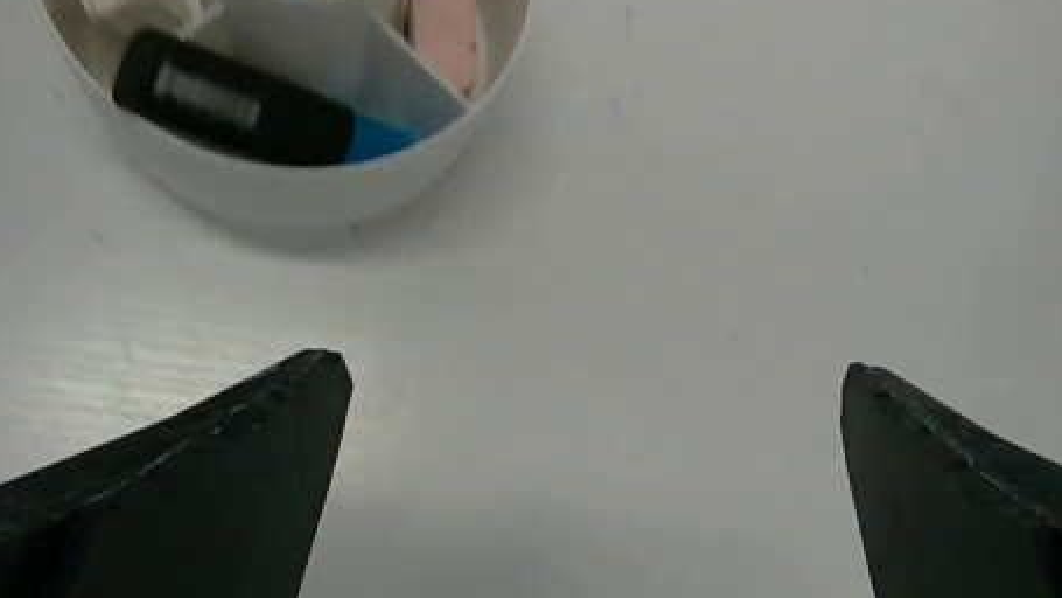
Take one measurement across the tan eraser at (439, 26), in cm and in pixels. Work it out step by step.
Real span ≈ 2.3 cm
Edge pixels: (409, 26), (477, 26)
Span in pixels = 477 - 409 = 68 px
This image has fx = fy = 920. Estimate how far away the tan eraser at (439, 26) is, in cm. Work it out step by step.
Distance = focal length * real span / span in pixels = 920 * 2.3 / 68 = 31.1 cm
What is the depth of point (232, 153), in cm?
26.3
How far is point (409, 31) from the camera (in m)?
0.316
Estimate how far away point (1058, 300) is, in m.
0.469
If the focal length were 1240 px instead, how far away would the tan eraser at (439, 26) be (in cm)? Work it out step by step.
Distance = focal length * real span / span in pixels = 1240 * 2.3 / 68 = 41.9 cm
